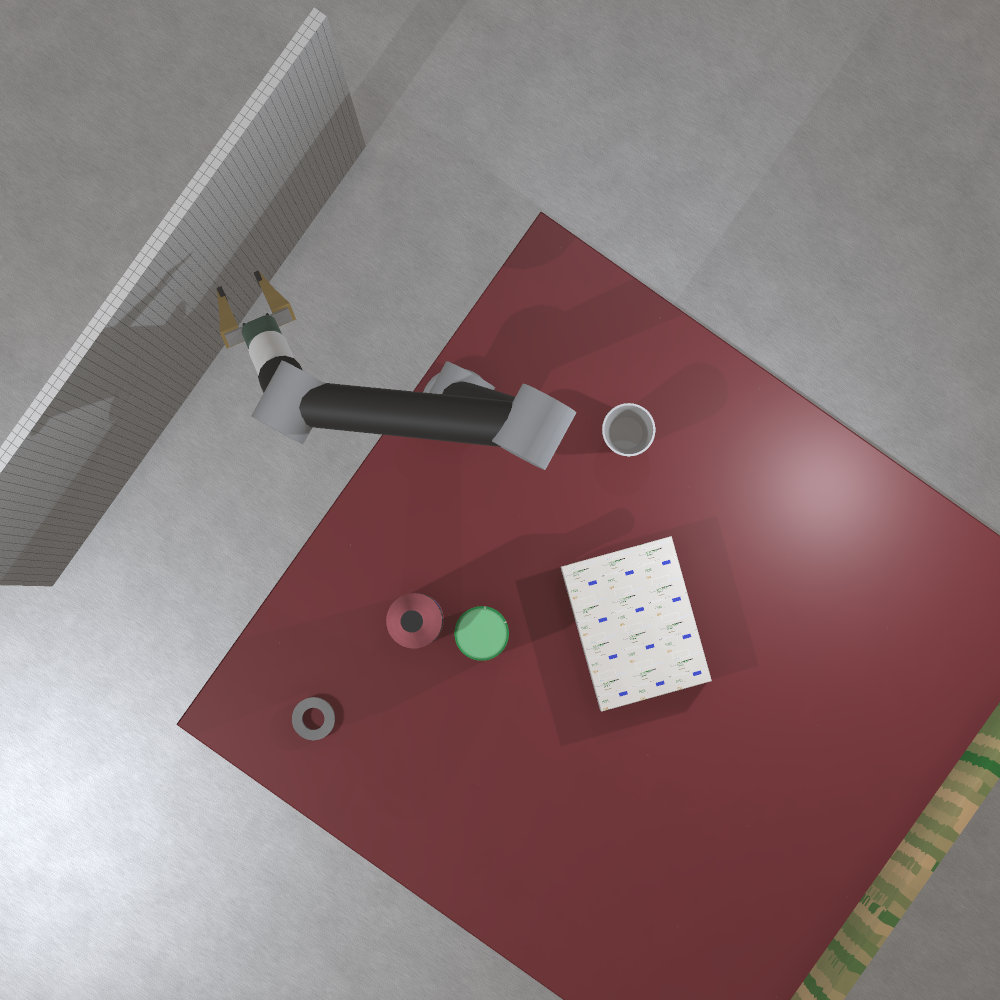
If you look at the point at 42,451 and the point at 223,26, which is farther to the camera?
the point at 223,26

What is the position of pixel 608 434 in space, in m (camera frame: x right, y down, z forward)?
(0.154, -0.093, 4.775)

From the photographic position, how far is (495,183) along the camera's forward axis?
574.4 centimetres

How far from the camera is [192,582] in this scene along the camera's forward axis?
572.4 cm

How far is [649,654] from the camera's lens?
473.7 cm

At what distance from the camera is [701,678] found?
473.6cm

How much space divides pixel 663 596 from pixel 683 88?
1.316m

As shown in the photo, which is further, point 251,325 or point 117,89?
point 117,89

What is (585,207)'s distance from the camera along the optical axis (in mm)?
5743

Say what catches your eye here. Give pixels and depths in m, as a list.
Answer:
- cup (628, 429): 4.806 m
- jar (481, 633): 4.671 m

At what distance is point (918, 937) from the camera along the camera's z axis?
5707 mm

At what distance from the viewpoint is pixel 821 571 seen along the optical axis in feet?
15.763

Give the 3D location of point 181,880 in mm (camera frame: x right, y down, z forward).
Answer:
(-541, 646, 5710)

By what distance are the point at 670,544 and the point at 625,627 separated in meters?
0.133

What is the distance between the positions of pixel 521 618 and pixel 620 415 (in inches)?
12.69

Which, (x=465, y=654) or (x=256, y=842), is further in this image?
(x=256, y=842)

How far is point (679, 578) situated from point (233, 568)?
1213mm

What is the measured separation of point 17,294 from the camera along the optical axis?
18.827ft
